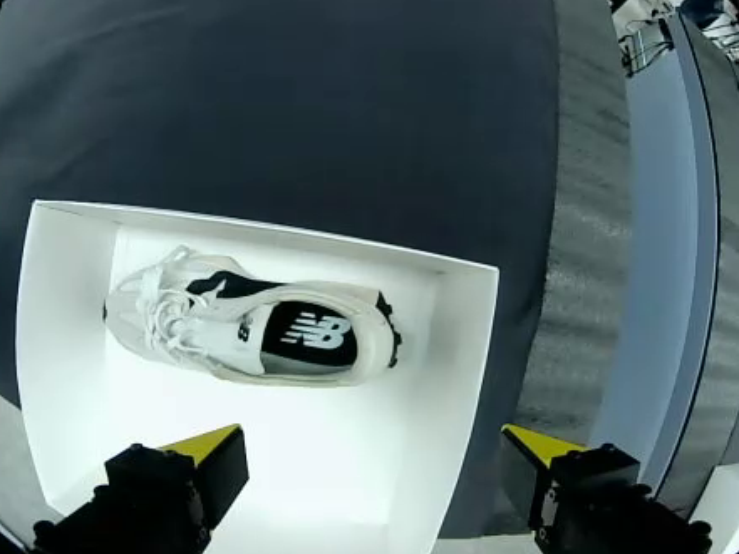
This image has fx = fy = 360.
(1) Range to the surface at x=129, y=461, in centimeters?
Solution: 6.5 cm
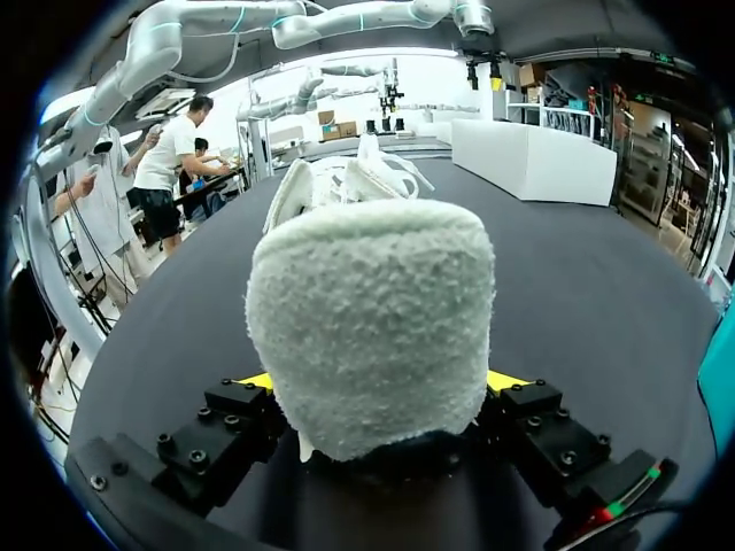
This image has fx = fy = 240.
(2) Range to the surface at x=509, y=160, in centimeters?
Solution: 36.9 cm
